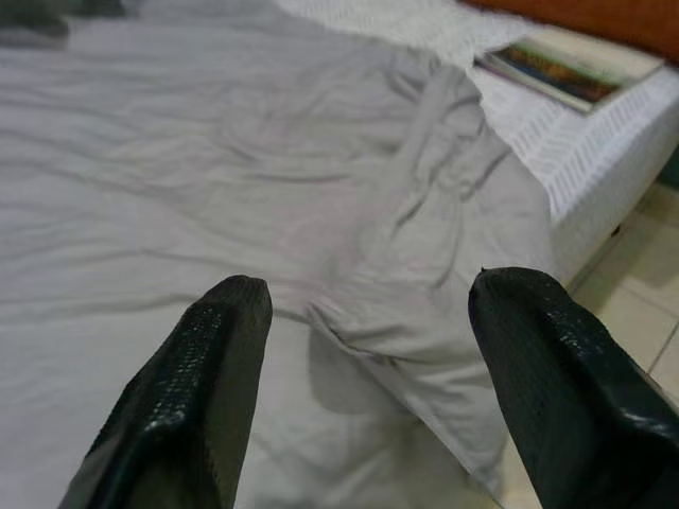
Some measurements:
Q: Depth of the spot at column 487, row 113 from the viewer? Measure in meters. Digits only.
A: 0.597
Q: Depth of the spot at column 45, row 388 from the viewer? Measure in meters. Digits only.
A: 0.322
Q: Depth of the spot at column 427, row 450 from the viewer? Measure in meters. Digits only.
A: 0.352
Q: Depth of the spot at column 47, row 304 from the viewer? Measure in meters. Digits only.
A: 0.374
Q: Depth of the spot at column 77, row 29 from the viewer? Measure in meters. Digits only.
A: 0.786
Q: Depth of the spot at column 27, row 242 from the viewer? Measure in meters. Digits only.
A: 0.428
